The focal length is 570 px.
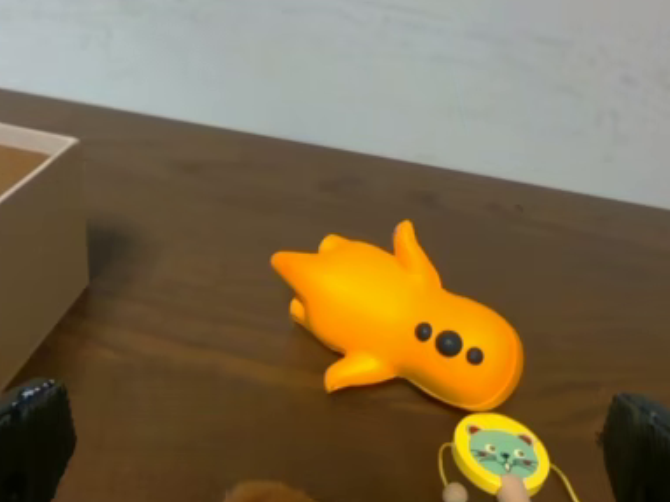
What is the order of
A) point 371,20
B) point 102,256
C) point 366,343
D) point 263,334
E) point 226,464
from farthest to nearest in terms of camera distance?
point 371,20 → point 102,256 → point 263,334 → point 366,343 → point 226,464

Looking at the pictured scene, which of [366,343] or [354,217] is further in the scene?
[354,217]

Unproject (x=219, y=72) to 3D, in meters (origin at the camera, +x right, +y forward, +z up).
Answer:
(-0.120, 0.580, 0.186)

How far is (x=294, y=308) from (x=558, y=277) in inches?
9.53

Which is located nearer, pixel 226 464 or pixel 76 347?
pixel 226 464

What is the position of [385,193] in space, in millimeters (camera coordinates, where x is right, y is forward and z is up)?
(49, 547, 56)

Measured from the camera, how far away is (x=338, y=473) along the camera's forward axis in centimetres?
28.7

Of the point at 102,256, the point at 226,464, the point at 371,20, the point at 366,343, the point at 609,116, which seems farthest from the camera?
the point at 609,116

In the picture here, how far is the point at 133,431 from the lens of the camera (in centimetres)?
28.7

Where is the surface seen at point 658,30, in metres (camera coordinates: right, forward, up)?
(0.315, 0.538, 0.214)

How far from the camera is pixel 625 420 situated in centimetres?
9.1

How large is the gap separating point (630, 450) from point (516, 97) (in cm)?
54.4

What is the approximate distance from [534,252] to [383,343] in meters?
0.242

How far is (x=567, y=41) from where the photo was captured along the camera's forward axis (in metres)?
0.547

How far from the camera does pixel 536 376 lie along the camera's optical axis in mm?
369

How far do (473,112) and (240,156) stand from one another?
0.809 ft

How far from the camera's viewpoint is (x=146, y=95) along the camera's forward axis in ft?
1.959

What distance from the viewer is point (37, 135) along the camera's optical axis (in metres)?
0.309

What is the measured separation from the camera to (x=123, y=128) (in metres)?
0.568

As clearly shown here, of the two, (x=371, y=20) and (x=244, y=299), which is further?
(x=371, y=20)

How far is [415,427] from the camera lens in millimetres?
318

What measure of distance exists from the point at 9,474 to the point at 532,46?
22.78 inches

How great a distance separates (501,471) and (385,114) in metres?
0.401
